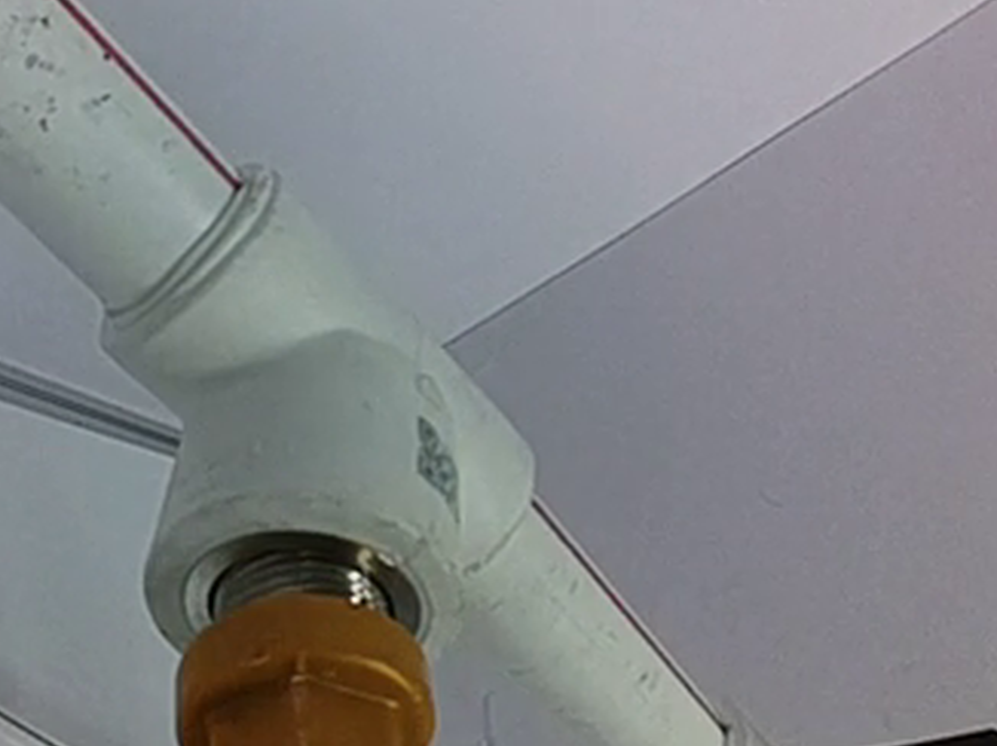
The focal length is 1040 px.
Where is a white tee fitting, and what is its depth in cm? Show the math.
Position in the image: (334, 420)
Edge pixels: (127, 310), (448, 637)
Span in pixels = √((448 - 127)² + (637 - 310)²) = 458 px
Actual span ≈ 5.7 cm
Depth = focal length × actual span / span in pixels = 1040 × 5.7 / 458 = 12.9 cm
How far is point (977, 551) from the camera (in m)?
0.591
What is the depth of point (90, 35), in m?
0.121
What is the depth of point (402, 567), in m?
0.119
